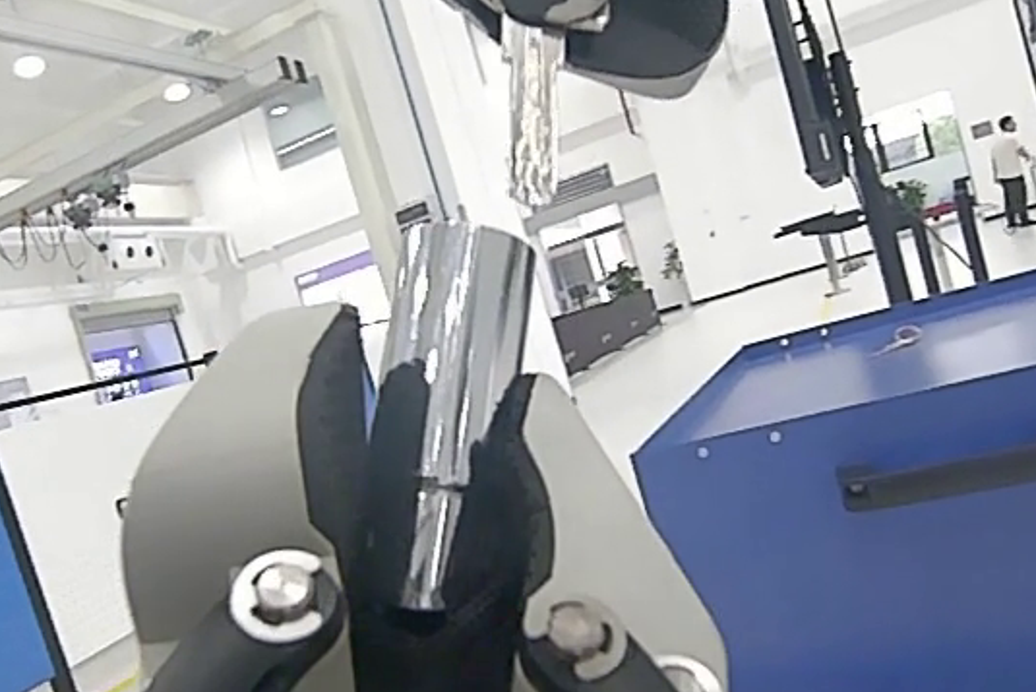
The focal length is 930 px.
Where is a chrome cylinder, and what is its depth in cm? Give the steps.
Location: (461, 280)
Endpoints: (409, 608), (476, 228)
Span in pixels = √((476 - 409)² + (608 - 228)²) = 386 px
True span ≈ 5.2 cm
Depth = focal length × true span / span in pixels = 930 × 5.2 / 386 = 12.5 cm
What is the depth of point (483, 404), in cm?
11.9
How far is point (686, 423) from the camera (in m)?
0.788
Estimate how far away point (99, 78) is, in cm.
655.2
